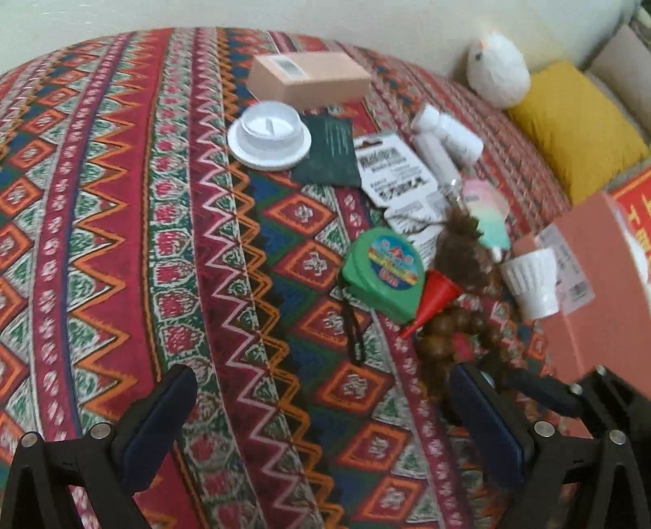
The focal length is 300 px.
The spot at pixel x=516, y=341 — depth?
Around 22.9 centimeters

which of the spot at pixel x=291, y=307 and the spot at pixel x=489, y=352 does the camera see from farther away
The spot at pixel x=489, y=352

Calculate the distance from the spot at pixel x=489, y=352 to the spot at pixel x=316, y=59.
Around 29.4 centimeters

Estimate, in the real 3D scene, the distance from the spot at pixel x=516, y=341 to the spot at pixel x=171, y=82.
Around 38.9 centimeters

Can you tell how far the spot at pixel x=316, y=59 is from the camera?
Around 23.3 centimeters

